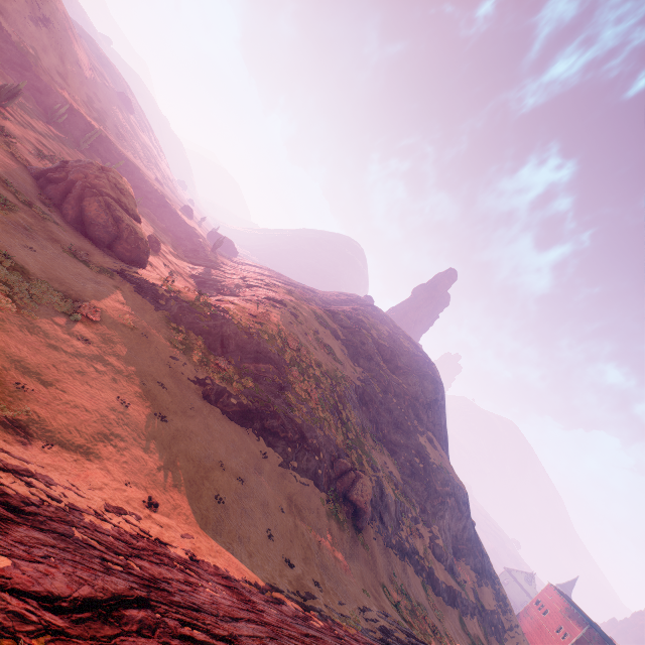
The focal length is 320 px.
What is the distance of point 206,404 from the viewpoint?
70.4 ft

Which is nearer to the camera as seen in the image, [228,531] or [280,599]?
[280,599]

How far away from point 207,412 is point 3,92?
130 feet

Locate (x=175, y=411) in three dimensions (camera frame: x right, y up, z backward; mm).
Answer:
(-8113, -4935, -17844)

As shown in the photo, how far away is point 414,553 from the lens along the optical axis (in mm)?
33469

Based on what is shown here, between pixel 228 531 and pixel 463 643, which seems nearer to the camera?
pixel 228 531

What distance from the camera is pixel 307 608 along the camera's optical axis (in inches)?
517

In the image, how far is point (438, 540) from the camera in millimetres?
38969

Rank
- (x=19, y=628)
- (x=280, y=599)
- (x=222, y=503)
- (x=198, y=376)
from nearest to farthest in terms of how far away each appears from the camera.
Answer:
(x=19, y=628) < (x=280, y=599) < (x=222, y=503) < (x=198, y=376)

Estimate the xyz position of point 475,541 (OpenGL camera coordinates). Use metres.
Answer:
(23.57, -33.84, -49.78)

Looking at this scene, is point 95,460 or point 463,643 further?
point 463,643

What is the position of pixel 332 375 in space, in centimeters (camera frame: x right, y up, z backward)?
(114, -631, -3847)

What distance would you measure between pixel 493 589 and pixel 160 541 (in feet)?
194

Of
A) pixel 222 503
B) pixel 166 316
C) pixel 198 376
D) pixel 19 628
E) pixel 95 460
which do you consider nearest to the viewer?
pixel 19 628

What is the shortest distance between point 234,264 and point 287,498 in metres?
55.5

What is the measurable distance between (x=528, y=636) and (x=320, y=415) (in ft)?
228

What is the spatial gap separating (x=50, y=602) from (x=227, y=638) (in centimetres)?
261

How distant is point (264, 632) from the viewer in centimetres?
631

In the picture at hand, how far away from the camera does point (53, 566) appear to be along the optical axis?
4.89m

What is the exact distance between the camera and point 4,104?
33.0 meters

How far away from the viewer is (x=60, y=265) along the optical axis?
19.2 m

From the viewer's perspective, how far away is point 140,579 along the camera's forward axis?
249 inches

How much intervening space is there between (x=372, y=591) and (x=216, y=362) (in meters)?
19.2
